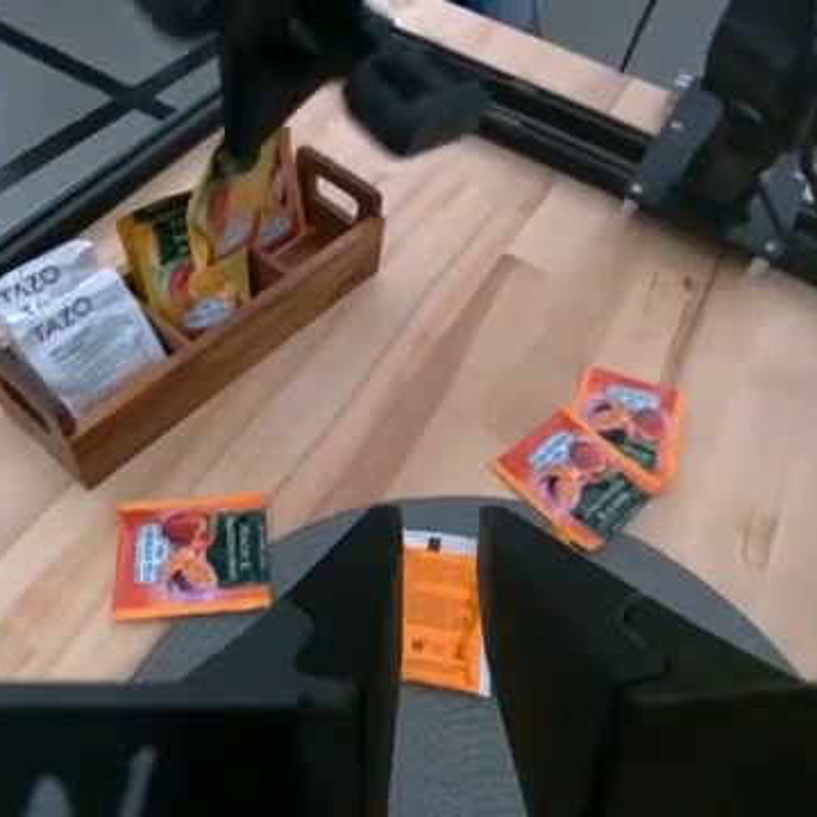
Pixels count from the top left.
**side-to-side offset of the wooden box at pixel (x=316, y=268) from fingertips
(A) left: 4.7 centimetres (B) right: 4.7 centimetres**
A

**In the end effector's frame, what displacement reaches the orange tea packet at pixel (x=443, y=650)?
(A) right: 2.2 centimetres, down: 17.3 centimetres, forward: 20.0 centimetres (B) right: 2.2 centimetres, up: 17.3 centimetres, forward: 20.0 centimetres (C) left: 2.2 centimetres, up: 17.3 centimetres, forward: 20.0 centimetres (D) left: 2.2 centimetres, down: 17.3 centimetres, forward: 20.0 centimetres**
A

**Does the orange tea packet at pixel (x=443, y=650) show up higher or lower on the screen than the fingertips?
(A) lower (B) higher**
A

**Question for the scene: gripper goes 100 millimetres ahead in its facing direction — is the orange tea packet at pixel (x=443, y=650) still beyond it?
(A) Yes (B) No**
A

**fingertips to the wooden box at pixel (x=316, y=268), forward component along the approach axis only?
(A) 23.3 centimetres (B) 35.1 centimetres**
B

